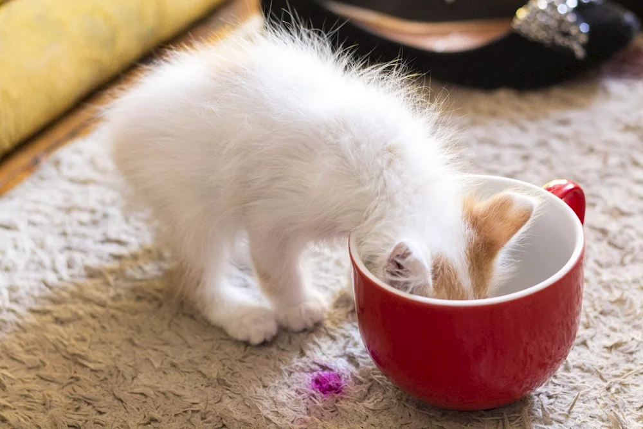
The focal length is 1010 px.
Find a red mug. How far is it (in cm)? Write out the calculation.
Location: (485, 326)
Opposite edges: (389, 378), (584, 249)
Size in the image = sqrt((584 - 389)**2 + (378 - 249)**2) = 234 px
Real size ~ 10.5 cm
Depth = focal length * real size / size in the image = 1010 * 10.5 / 234 = 45.3 cm
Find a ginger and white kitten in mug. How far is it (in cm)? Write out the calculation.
Location: (300, 176)
Opposite edges: (104, 115), (506, 244)
Size in the image = sqrt((506 - 104)**2 + (244 - 115)**2) = 422 px
Real size ~ 21.8 cm
Depth = focal length * real size / size in the image = 1010 * 21.8 / 422 = 52.2 cm
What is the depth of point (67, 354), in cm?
55.4
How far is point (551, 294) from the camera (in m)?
0.443
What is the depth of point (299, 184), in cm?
50.4
